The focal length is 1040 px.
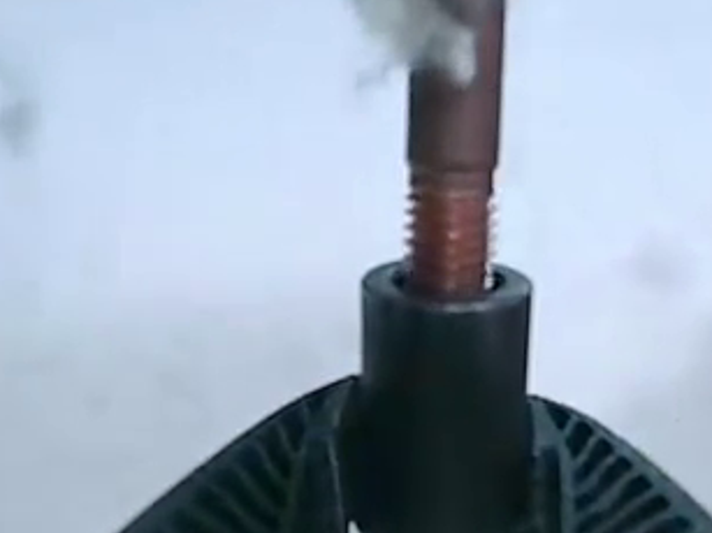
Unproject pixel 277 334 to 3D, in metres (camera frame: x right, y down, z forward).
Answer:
(-0.017, 0.015, 0.238)

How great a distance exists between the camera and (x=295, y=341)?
236mm

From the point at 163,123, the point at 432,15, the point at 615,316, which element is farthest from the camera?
the point at 163,123

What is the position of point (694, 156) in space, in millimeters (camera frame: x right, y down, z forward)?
(98, -32, 295)

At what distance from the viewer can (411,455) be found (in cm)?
11.8

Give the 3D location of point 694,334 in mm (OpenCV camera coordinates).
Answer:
(75, 15, 226)

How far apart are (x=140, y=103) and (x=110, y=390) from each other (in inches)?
6.00

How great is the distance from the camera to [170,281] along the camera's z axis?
260 mm

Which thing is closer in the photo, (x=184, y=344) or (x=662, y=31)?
(x=184, y=344)

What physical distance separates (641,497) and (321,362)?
13.0 centimetres

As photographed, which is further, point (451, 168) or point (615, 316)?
point (615, 316)

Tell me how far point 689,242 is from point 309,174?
10.9 centimetres

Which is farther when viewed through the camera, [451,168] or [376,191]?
[376,191]

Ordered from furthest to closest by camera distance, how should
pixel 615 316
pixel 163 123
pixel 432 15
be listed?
pixel 163 123
pixel 615 316
pixel 432 15

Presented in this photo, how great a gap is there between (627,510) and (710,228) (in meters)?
0.17

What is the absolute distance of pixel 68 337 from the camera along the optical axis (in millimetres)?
245

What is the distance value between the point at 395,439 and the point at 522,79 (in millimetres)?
250

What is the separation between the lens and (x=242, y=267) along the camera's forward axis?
0.26m

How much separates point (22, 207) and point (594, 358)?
0.17m

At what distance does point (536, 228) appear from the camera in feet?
0.88

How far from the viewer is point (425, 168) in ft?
0.38

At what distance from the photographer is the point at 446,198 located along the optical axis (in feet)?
0.37

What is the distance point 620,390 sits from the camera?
213mm
